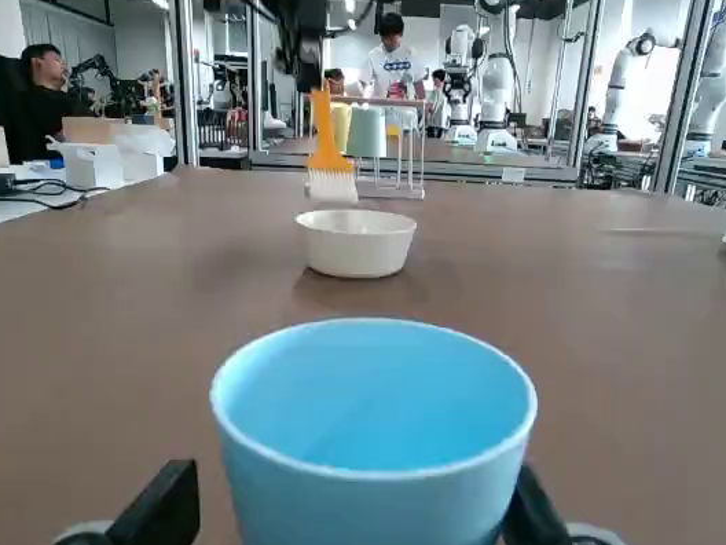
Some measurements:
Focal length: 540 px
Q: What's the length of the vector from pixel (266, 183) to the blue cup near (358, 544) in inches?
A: That's roughly 42.2 in.
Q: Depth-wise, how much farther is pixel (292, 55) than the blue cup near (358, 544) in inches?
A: Pixel (292, 55) is 18.0 in farther back.
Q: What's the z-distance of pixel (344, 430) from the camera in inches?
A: It's about 6.4 in away.
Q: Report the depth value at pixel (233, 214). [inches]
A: Depth: 30.9 in.
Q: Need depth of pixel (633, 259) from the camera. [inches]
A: I'd say 24.7 in.
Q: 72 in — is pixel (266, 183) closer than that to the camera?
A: yep
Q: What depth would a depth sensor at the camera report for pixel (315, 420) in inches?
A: Close to 6.2 in.
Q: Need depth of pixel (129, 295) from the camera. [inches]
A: The camera is 17.0 in from pixel (129, 295).
